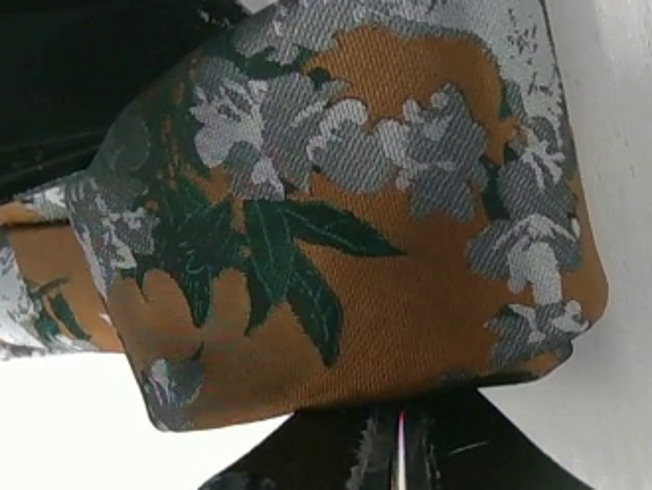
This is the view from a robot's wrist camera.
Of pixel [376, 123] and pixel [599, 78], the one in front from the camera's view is pixel [376, 123].
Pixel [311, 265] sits 108 mm from the camera.
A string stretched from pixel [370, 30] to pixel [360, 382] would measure 47 mm.
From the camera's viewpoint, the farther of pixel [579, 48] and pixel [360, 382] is pixel [579, 48].
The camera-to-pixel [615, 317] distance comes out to 129 mm.
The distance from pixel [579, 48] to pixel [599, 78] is 6 mm.
